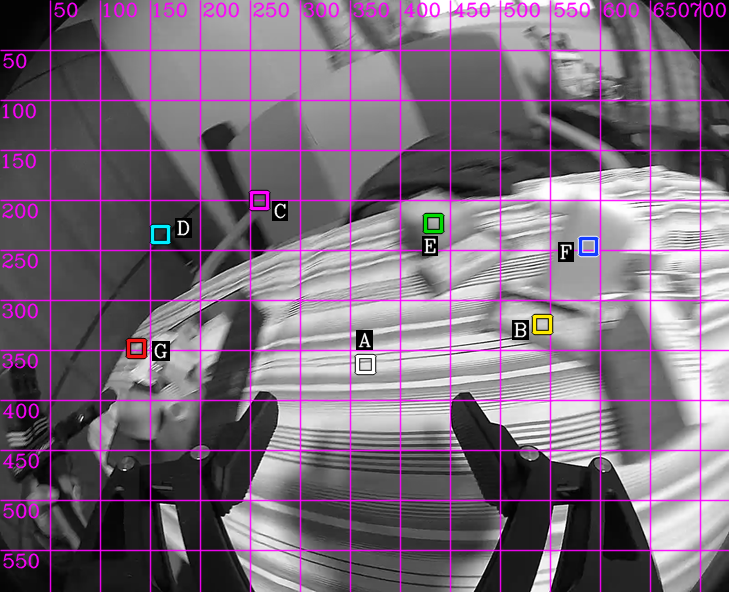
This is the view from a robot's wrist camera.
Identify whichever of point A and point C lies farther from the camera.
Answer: point C
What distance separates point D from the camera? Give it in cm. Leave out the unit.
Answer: 108.1
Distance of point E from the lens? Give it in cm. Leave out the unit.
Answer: 28.2
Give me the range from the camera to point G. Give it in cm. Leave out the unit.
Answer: 66.5
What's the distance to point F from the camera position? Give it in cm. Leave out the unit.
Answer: 15.3
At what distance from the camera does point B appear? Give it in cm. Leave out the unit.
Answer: 18.4
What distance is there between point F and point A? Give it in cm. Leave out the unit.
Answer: 21.5
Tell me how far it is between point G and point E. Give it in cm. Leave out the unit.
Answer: 89.7
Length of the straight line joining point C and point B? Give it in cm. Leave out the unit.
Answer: 113.9
